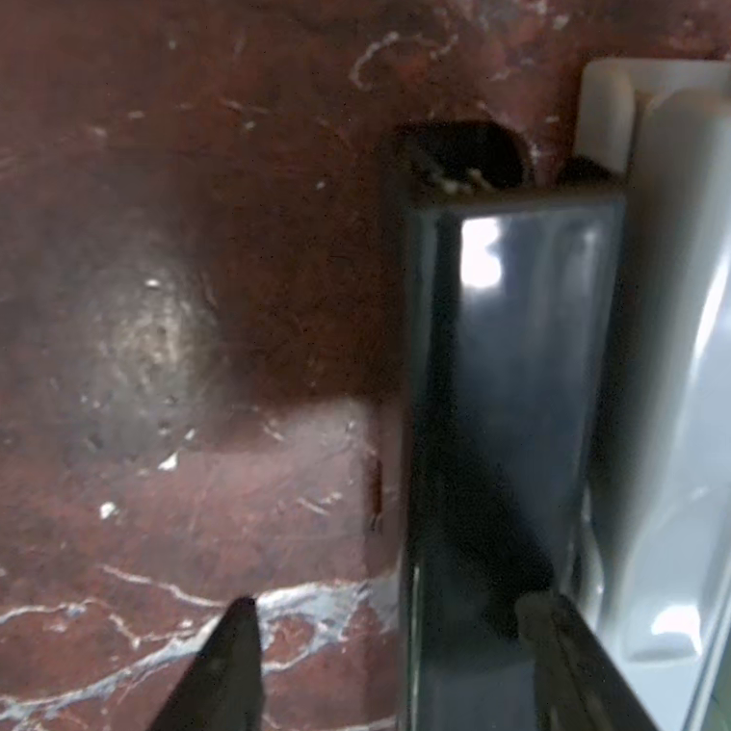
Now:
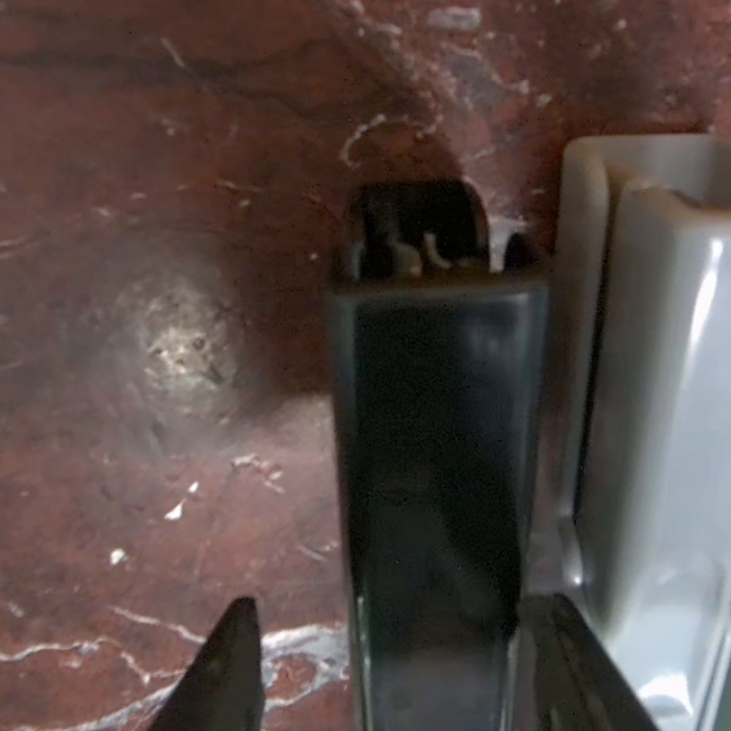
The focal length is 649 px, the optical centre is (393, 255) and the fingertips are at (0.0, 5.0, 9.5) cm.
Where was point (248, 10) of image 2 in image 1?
out of view
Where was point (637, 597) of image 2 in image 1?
[646, 530]
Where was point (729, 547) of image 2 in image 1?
out of view
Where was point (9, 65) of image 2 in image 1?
out of view
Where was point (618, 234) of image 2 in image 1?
[639, 157]
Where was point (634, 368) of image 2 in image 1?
[654, 295]
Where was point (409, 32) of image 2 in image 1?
out of view
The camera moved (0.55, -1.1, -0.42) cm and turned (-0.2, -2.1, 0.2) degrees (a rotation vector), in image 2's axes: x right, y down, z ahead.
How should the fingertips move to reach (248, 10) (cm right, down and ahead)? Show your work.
Same point in image 1: out of view, so can't triangulate
Depth ≈ 9.4 cm
Right of the camera ≈ -2.1 cm
Down from the camera ≈ -3.3 cm
Offset = (right, down, depth) - fingertips = (-2.1, -3.3, 9.4) - (0.0, 5.0, 9.5) = (-2.1, -8.3, -0.1) cm
Between the fingers? no
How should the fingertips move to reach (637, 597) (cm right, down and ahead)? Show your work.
Same point in image 1: (646, 530)
Lens distortion: small
With the camera's turn undone = (646, 530) rotated by (0.2, 2.1, -0.2) degrees = (674, 531)
Parallax in y = 531 - 597 = -66 px
Pixels from centre = 531 - 255 = 276 px
Depth = (focal length × move down - pixels from centre × move ahead) / parallax = (649 × (-1.1) - 276 × (-0.42)) / (-66) = (-713.9 - (-115.92)) / (-66) = -597.98 / (-66) = 9.1 cm
Right of the camera ≈ 3.4 cm
Down from the camera ≈ 4.5 cm
Offset = (right, down, depth) - fingertips = (3.4, 4.5, 9.1) - (0.0, 5.0, 9.5) = (3.4, -0.5, -0.4) cm
Between the fingers? maybe
